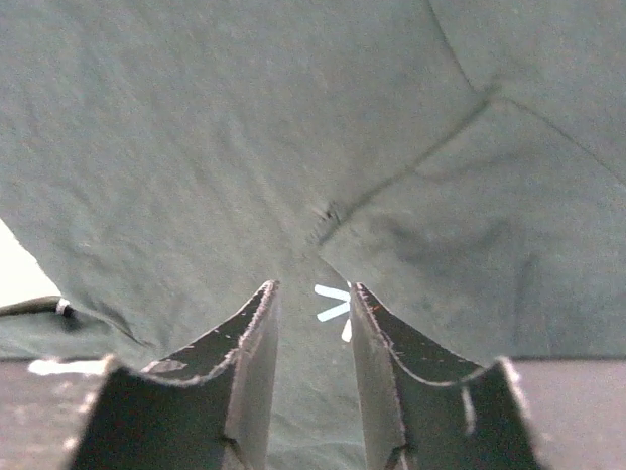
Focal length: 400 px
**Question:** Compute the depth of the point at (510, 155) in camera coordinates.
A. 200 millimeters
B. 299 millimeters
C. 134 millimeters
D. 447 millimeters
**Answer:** A

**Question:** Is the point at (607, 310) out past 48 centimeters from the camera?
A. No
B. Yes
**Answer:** A

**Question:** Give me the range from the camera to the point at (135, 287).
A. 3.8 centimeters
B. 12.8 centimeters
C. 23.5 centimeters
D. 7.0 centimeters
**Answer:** C

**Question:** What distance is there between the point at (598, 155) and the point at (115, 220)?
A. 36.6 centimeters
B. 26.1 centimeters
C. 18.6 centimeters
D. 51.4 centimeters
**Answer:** B

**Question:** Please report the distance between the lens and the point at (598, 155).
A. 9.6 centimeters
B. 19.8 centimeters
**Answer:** B

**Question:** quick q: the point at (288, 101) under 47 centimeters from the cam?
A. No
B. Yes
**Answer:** B

